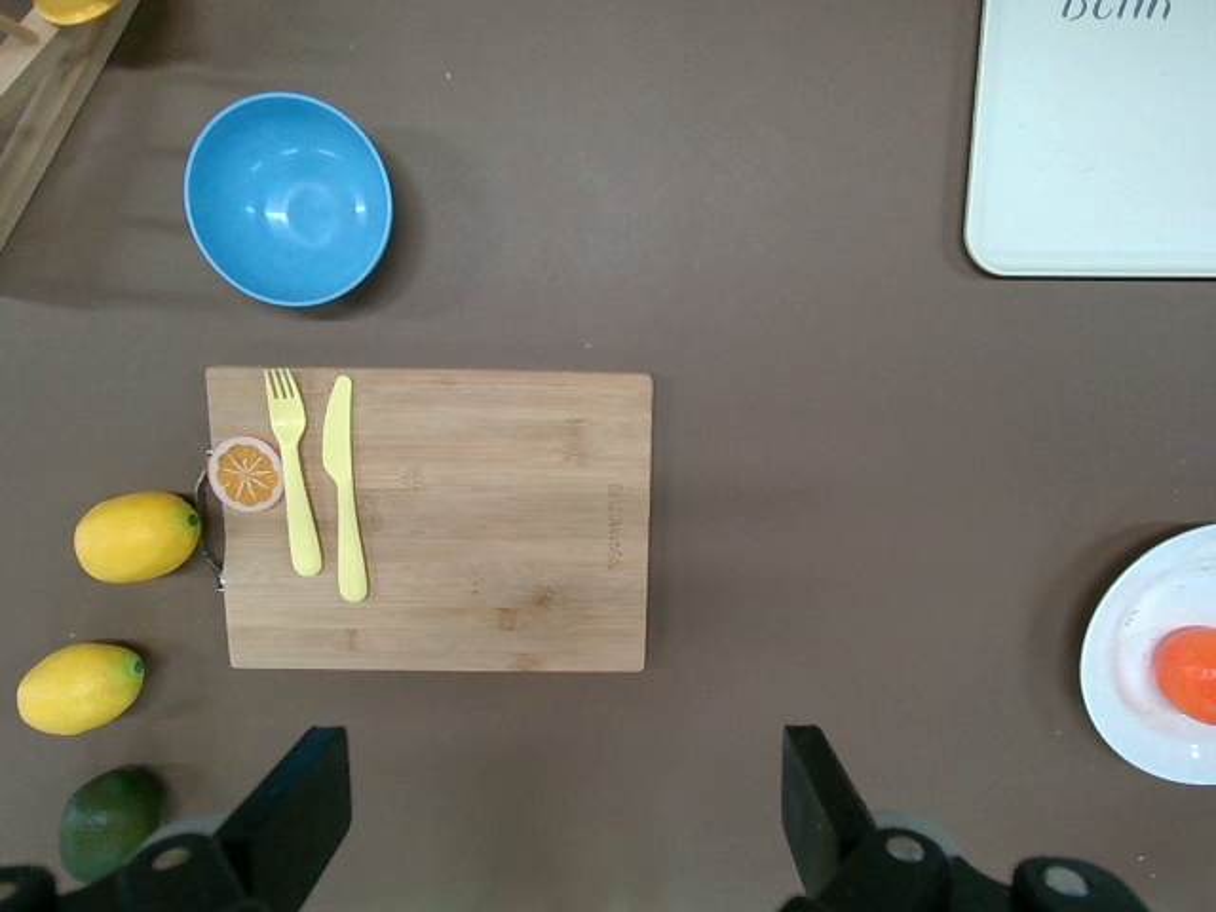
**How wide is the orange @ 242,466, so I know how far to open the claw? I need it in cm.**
5.4 centimetres wide.

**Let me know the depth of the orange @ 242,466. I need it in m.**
Depth: 0.549 metres.

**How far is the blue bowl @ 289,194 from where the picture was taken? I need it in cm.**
I'd estimate 52.3 centimetres.

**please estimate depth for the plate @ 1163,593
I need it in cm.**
59.2 centimetres.

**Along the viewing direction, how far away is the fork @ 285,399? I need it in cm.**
I'd estimate 54.0 centimetres.

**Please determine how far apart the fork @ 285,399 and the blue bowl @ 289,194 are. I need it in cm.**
Approximately 14.7 centimetres.

